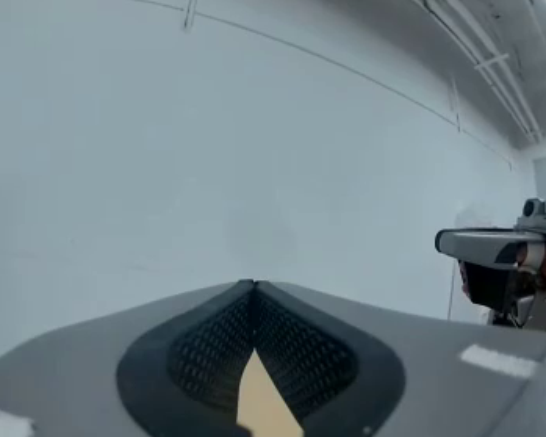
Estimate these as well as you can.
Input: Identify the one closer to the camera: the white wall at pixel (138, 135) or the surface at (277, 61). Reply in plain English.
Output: The white wall at pixel (138, 135) and the surface at (277, 61) differ in depth, and the closer of them is the white wall at pixel (138, 135).
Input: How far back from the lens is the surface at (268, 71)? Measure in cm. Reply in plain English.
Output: The camera sees the surface at (268, 71) at a depth of 95.4 cm.
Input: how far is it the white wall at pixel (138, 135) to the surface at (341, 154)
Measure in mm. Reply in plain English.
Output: Straight-line distance, the white wall at pixel (138, 135) to the surface at (341, 154): 942 mm.
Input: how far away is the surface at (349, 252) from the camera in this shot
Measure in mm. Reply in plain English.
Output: The surface at (349, 252) lies at roughly 1192 mm from the camera.
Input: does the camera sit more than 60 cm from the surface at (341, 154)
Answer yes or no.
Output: Yes.
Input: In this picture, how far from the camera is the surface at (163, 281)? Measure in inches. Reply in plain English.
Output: In camera coordinates, the surface at (163, 281) has a depth of 31.6 in.
